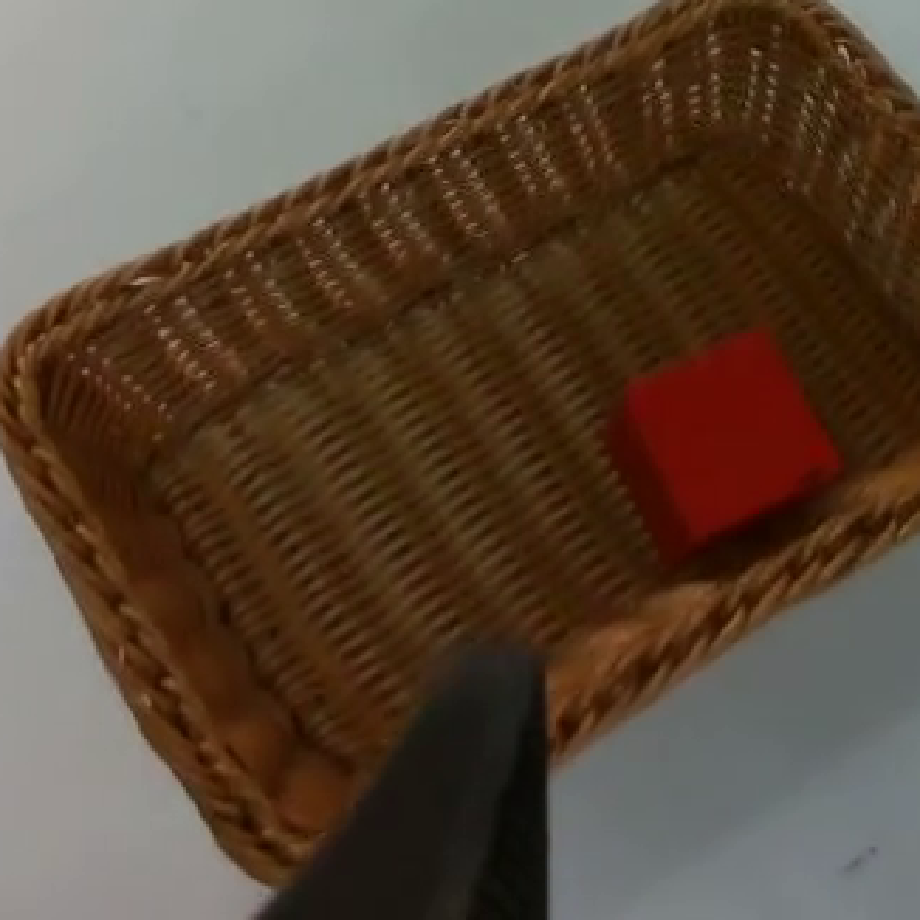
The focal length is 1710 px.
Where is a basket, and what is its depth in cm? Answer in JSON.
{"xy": [91, 500], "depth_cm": 48.2}
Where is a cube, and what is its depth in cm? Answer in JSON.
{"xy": [723, 444], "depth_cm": 49.9}
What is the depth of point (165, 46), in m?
0.634
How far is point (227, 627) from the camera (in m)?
0.517
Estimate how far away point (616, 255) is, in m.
0.589
